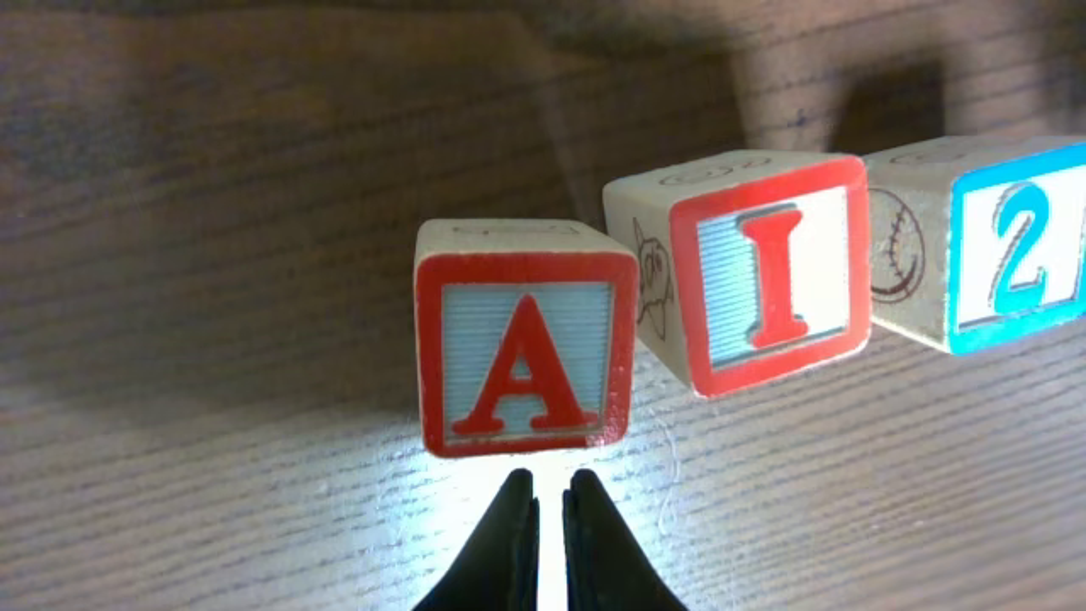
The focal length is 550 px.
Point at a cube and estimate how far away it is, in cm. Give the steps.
Location: (526, 282)
Endpoints: (416, 337), (633, 337)
Size in the image = 633 - 416 = 217 px
Real size ≈ 2.9 cm
Depth = focal length * real size / size in the image = 550 * 2.9 / 217 = 7.4 cm
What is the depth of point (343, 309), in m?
0.097
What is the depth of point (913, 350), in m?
0.126
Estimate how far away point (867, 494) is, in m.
0.136
